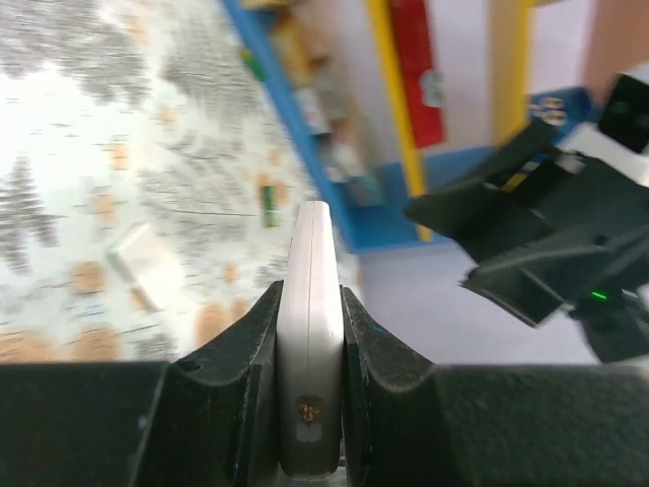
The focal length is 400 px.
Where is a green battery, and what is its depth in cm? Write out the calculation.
Pixel: (269, 193)
Edge pixels: (268, 185), (270, 226)
Apparent size = √((270 − 268)² + (226 − 185)²) = 41 px
True size ≈ 4.3 cm
Distance from the camera = focal length × true size ÷ apparent size = 400 × 4.3 ÷ 41 = 42.0 cm
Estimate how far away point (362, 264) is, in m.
0.804
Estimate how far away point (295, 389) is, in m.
0.093
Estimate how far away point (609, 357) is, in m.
0.329
